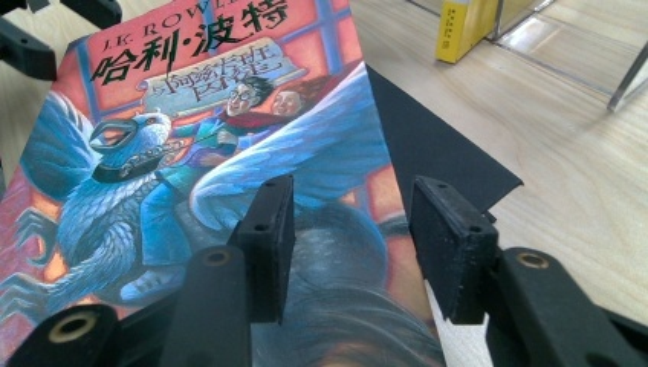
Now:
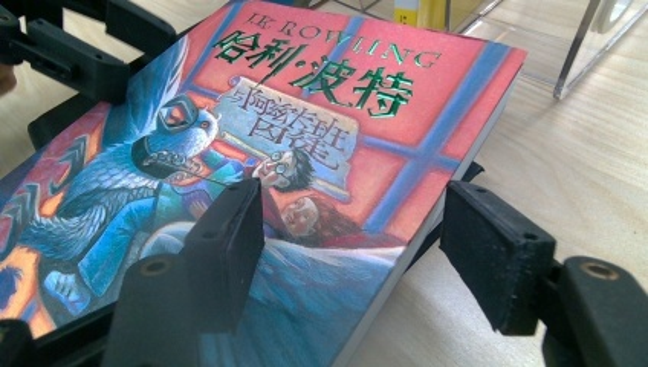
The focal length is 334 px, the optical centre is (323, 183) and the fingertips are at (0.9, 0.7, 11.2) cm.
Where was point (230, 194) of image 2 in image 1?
[269, 191]
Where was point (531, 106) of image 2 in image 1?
[579, 115]
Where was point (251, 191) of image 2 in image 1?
[287, 187]
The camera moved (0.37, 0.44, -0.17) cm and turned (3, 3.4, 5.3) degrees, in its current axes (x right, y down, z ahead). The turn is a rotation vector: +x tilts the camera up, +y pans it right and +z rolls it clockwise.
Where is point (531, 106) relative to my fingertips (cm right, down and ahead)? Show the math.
In image 1: (579, 115)
Lens distortion: small
Corrected for the turn = (579, 115) rotated by (-3, -3.4, -5.3) degrees = (540, 114)
Disparity in x = 540 - 531 = 9 px, too small to triangulate
Depth by eye ~ 18.8 cm
Right of the camera = (x - centre x) * depth / focal length = (531 - 323) * 18.8 / 334 = 11.7 cm
Down from the camera = (y - centre y) * depth / focal length = (106 - 183) * 18.8 / 334 = -4.3 cm
Offset = (right, down, depth) - fingertips = (11.7, -4.3, 18.8) - (0.9, 0.7, 11.2) = (10.8, -5.0, 7.6) cm
Between the fingers? no
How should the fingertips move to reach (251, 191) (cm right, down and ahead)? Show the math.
In image 1: (287, 187)
Lens distortion: small
Corrected for the turn = (287, 187) rotated by (-3, -3.4, -5.3) degrees = (268, 209)
Disparity in y = 209 - 191 = 18 px
Pixels from centre = 209 - 183 = 26 px
Depth = (focal length * move down - pixels from centre * move ahead) / disparity = (334 * 0.44 - 26 * (-0.17)) / 18 = (146.96 - (-4.42)) / 18 = 151.38 / 18 = 8.4 cm
Right of the camera = (x - centre x) * depth / focal length = (251 - 323) * 8.4 / 334 = -1.8 cm
Down from the camera = (y - centre y) * depth / focal length = (191 - 183) * 8.4 / 334 = 0.2 cm
Offset = (right, down, depth) - fingertips = (-1.8, 0.2, 8.4) - (0.9, 0.7, 11.2) = (-2.7, -0.5, -2.8) cm
Between the fingers? maybe
